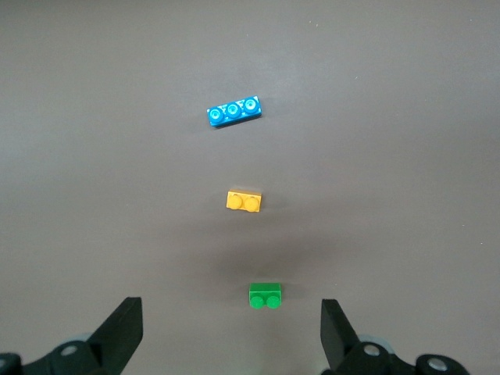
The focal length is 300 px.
On screen, must the green brick located at <266, 296> move down or up to reach the yellow block located at <244, 201>?
[A] down
[B] up

[B] up

Is the yellow block located at <244, 201> narrow enough for the robot's fingers, which open to 9 centimeters?
[A] Yes
[B] No

[A] Yes

Estimate the width of the green brick located at <266, 296>: is it below 8 centimeters?
[A] No
[B] Yes

[B] Yes

